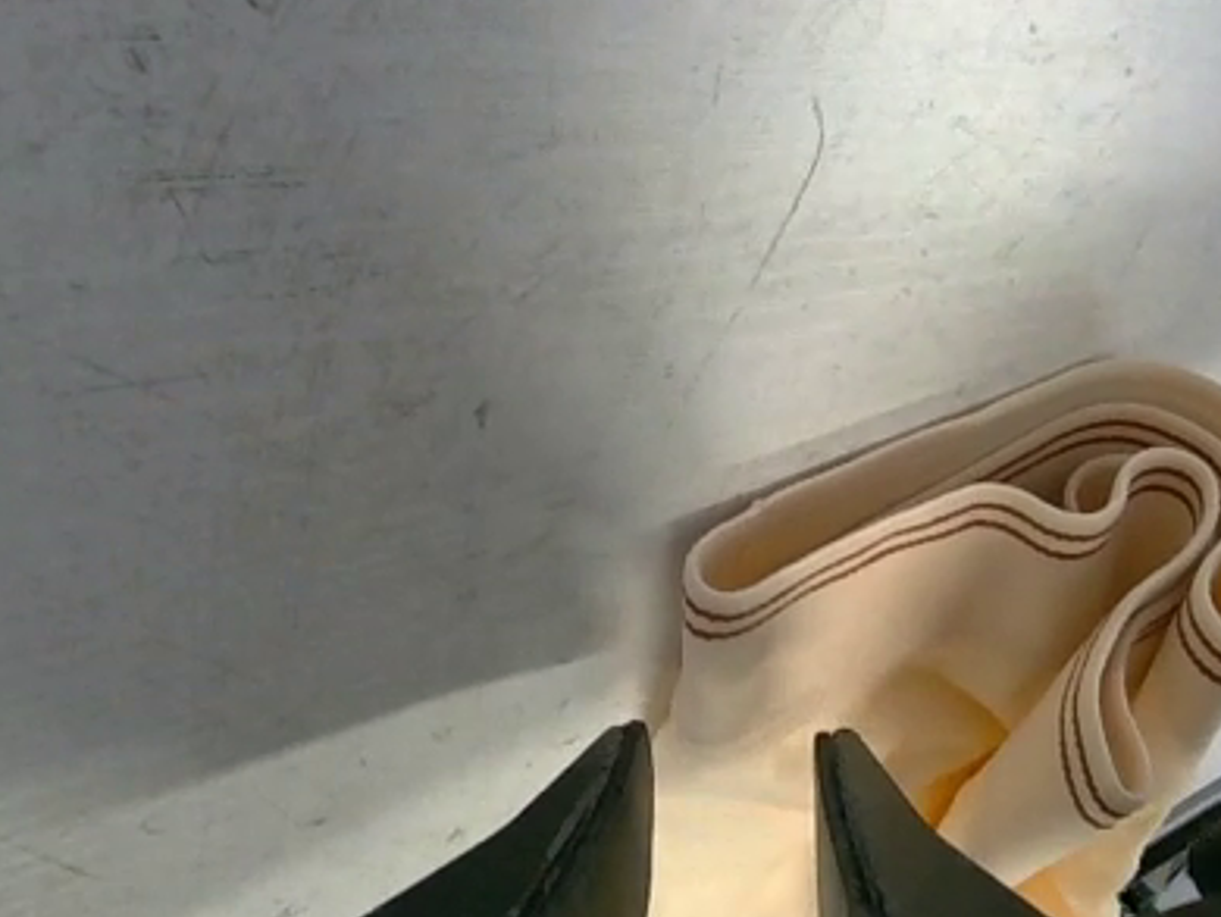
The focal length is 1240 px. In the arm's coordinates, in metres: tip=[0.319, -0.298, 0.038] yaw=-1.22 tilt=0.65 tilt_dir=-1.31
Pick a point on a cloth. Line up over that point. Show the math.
Cloth: at (1012, 593)
Where the gripper would land: (688, 686)
Error right in the image ≈ 0.047 m
Error up in the image ≈ -0.008 m, ignoring height (the point only appears above the landing spot because of the viewpoint)
Image right, in the arm's axes = (cos(yaw), sin(yaw)) = (cos(-1.22), sin(-1.22)) = (0.344, -0.939)
Image up, in the arm's axes = (-sin(yaw), cos(yaw)) = (0.939, 0.344)
Move = error right × image right + error up × image up = 0.047 × (0.344, -0.939) + (-0.008) × (0.939, 0.344) = (0.009, -0.047) m
Goal = tip + move = (0.319, -0.298) + (0.009, -0.047) = (0.328, -0.345) m
Distance to move = √(0.009² + (-0.047)²) = 0.048 m
Already lined up (within 0.02 m)? 0.048 ≥ 0.02, so no
